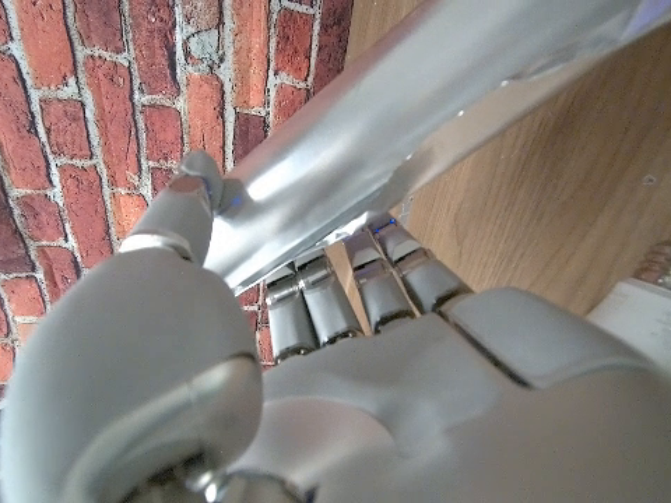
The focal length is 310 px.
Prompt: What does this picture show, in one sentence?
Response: A silvery robotic hand is holding a shiny, metallic-looking cylindrical object, with a wood-grain surface and a red brick pattern behind it.

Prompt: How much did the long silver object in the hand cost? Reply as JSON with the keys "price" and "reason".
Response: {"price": null, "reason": "The photo doesn't show what the silver object cost, so I can't tell."}

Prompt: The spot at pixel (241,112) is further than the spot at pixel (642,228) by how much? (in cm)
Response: ~33.2 cm

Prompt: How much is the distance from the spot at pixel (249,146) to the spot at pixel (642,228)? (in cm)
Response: ~50.1 cm

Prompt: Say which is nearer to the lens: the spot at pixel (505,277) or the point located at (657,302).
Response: the point located at (657,302)

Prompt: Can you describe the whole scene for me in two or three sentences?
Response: A grey, jointed robotic hand fills the lower part of the view, with its thumb on the left and its fingers curled near a long, shiny silver object that runs up to the top right. Behind it on the left is a red brick pattern with pale mortar lines, and on the right is a brown wood-grain surface. Part of a whitish object shows at the right edge.

